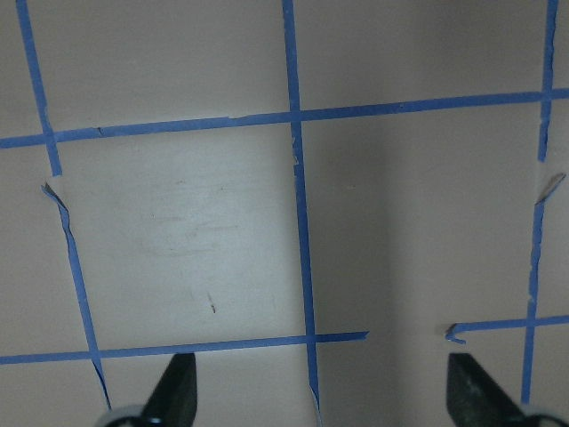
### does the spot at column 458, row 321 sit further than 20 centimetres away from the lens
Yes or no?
Yes.

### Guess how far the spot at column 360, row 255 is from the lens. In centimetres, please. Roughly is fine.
About 44 centimetres.

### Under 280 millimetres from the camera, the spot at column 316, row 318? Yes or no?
No.

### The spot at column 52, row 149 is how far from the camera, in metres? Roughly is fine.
About 0.41 metres.

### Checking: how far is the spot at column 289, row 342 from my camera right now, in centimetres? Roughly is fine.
About 46 centimetres.

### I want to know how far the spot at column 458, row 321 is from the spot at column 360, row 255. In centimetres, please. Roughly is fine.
About 14 centimetres.

